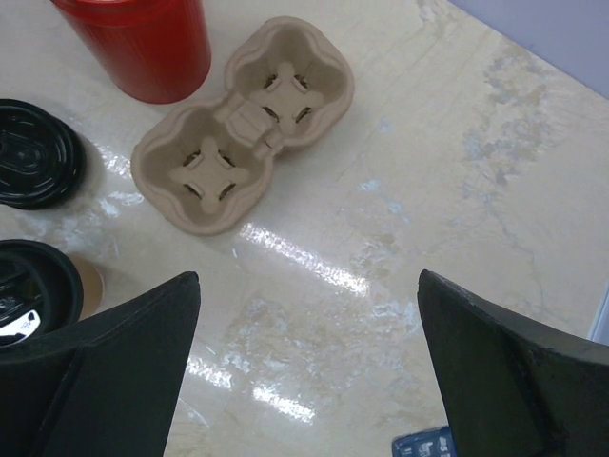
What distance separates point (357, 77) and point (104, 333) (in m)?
0.400

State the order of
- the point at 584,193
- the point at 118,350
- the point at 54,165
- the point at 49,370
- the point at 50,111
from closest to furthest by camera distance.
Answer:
1. the point at 49,370
2. the point at 118,350
3. the point at 54,165
4. the point at 50,111
5. the point at 584,193

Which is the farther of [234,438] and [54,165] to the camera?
[234,438]

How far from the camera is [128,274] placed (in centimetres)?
36.5

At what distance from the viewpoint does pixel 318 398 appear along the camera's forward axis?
0.390 metres

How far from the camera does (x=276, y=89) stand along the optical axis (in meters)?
0.372

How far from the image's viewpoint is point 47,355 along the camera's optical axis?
0.067m

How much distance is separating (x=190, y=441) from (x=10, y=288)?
22.0cm

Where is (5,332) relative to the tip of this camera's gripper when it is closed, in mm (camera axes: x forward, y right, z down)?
(95, -202, 47)

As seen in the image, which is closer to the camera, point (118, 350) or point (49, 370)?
point (49, 370)

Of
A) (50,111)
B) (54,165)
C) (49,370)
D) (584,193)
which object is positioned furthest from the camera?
(584,193)

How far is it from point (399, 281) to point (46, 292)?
321 millimetres

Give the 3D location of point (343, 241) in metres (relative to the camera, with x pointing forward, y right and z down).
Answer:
(0.404, 0.033, 0.008)

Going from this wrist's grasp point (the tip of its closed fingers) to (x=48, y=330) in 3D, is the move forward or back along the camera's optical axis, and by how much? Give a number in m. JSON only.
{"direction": "forward", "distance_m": 0.106}

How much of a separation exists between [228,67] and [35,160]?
0.195 metres

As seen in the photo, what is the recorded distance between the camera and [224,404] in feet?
1.227

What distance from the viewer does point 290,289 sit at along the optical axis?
1.285 feet

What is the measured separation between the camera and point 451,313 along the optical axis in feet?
0.373

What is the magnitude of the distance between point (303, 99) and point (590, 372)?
1.180 ft

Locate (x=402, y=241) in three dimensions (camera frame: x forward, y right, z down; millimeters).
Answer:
(416, 101, 8)

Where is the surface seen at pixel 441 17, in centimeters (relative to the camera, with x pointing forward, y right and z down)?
(44.1, 15.4, -25.8)

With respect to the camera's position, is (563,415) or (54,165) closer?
(563,415)

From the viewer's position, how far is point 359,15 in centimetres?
42.3

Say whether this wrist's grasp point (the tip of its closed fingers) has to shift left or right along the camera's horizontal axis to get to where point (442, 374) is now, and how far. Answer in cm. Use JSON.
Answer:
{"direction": "right", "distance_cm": 4.5}

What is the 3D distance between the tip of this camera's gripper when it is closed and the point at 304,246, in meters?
0.248

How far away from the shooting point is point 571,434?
0.213 ft

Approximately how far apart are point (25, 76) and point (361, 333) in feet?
1.386
